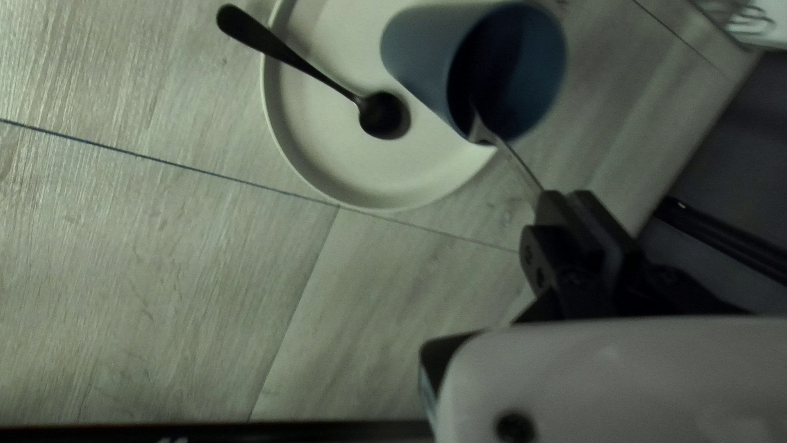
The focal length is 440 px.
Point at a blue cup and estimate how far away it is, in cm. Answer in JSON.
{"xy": [476, 53], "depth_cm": 35.1}
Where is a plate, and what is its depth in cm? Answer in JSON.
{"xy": [383, 176], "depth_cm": 44.5}
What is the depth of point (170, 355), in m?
0.457
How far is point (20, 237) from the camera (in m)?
0.352
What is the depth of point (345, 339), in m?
0.537
